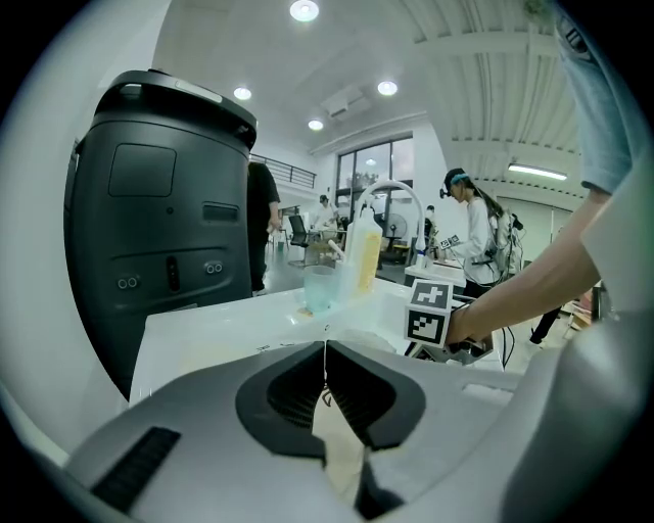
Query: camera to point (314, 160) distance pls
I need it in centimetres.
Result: Approximately 594.5 centimetres.
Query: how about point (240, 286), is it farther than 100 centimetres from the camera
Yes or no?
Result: no
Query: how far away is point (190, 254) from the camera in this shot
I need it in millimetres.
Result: 326 millimetres.
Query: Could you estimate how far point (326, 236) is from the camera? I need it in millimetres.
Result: I'd say 2976 millimetres.
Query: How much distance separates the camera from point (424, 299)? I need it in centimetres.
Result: Roughly 17.7 centimetres from the viewpoint.
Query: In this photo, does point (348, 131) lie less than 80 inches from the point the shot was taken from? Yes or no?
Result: no
